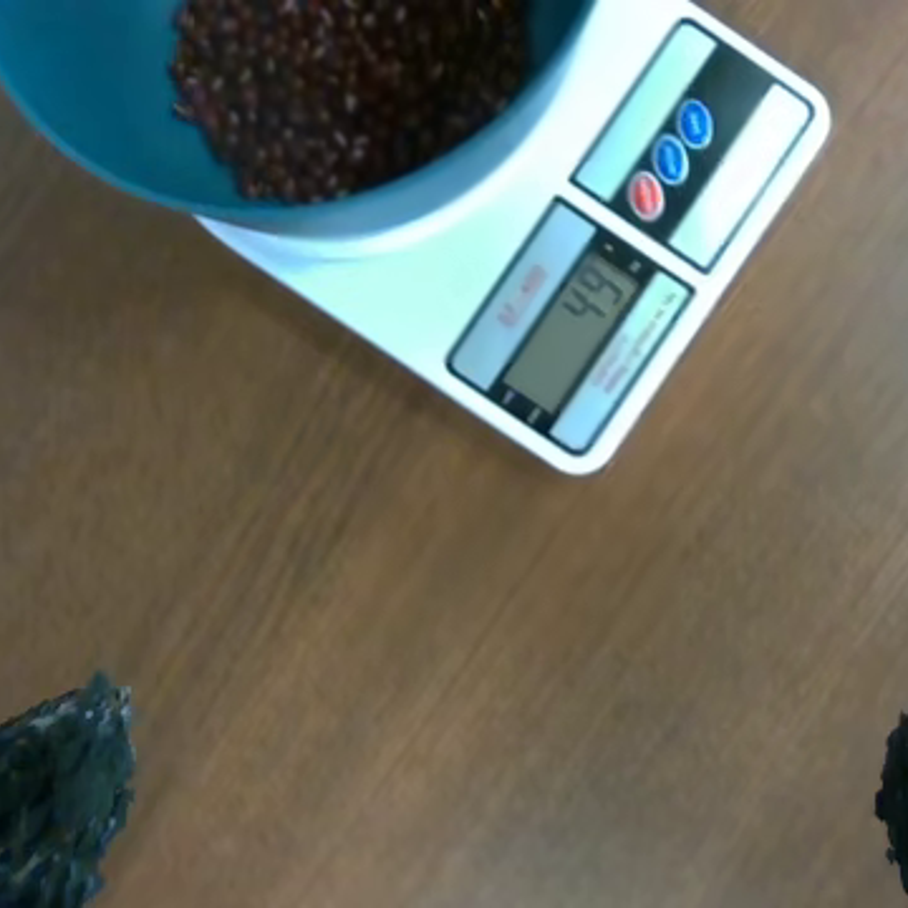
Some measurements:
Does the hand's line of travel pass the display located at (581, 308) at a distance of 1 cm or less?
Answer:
no
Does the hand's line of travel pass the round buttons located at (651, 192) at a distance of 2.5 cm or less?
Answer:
no
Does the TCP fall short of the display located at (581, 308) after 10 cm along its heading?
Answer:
yes
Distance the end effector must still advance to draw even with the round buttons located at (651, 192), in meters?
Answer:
0.210 m
